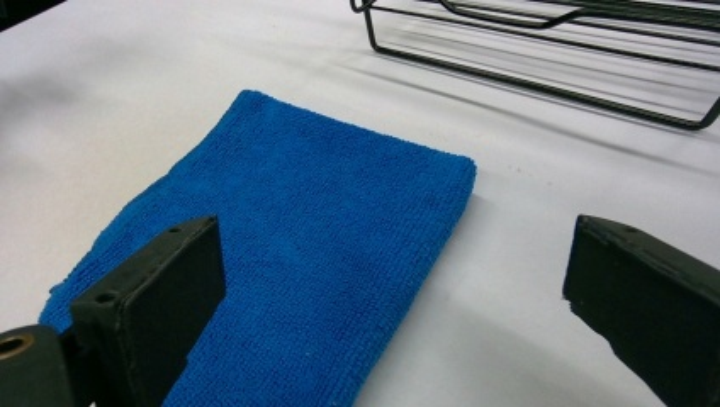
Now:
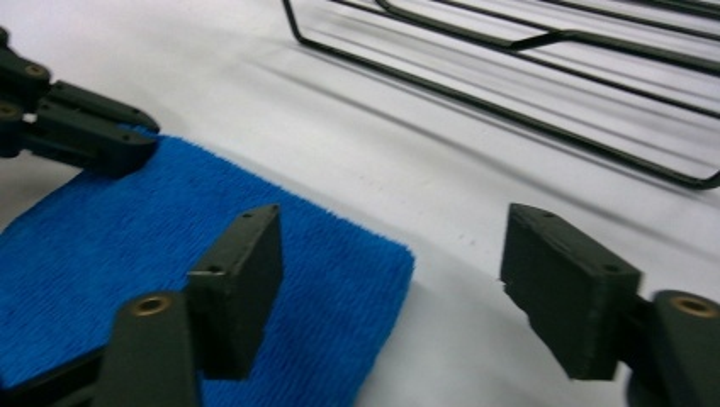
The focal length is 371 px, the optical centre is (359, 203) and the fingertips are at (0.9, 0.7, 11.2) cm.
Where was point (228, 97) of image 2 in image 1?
[323, 88]
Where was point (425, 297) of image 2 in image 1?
[485, 204]
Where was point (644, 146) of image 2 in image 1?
[650, 104]
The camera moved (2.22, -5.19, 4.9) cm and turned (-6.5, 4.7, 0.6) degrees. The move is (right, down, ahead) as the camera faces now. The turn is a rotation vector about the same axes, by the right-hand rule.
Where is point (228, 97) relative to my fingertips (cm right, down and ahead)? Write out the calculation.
In image 1: (323, 88)
Lens distortion: small
Without the rotation = (323, 88) rotated by (6.5, -4.7, -0.6) degrees = (288, 39)
Shift in x = 288 - 228 = 60 px
Pixels from centre = 288 - 359 = -71 px
Depth = (focal length * move right - pixels from centre * move ahead) / shift = (371 * 2.22 - (-71) * 4.9) / 60 = (823.62 - (-347.9)) / 60 = 1171.52 / 60 = 19.5 cm
Right of the camera = (x - centre x) * depth / focal length = (228 - 359) * 19.5 / 371 = -6.9 cm
Down from the camera = (y - centre y) * depth / focal length = (97 - 203) * 19.5 / 371 = -5.6 cm
From the fingertips = (right, down, depth) - fingertips = (-6.9, -5.6, 19.5) - (0.9, 0.7, 11.2) = (-7.8, -6.3, 8.3) cm
Would the fingertips close on that exact spot? no
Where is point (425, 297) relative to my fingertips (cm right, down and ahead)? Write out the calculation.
In image 1: (485, 204)
Lens distortion: small
Without the rotation = (485, 204) rotated by (6.5, -4.7, -0.6) degrees = (452, 161)
Shift in y = 161 - 297 = -136 px
Pixels from centre = 161 - 203 = -42 px
Depth = (focal length * move down - pixels from centre * move ahead) / shift = (371 * (-5.19) - (-42) * 4.9) / (-136) = (-1925.49 - (-205.8)) / (-136) = -1719.69 / (-136) = 12.6 cm
Right of the camera = (x - centre x) * depth / focal length = (425 - 359) * 12.6 / 371 = 2.2 cm
Down from the camera = (y - centre y) * depth / focal length = (297 - 203) * 12.6 / 371 = 3.2 cm
From the fingertips = (right, down, depth) - fingertips = (2.2, 3.2, 12.6) - (0.9, 0.7, 11.2) = (1.3, 2.5, 1.4) cm
Would the fingertips close on that exact spot? no
